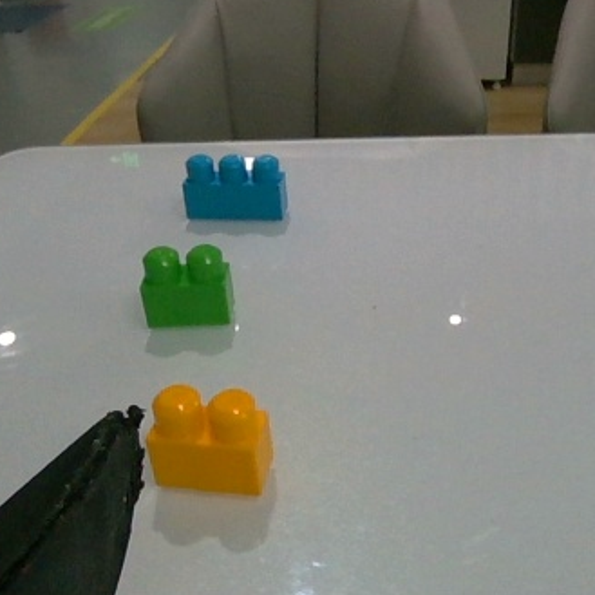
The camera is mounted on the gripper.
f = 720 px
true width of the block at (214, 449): 6.8 cm.
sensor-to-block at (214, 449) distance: 39.1 cm.
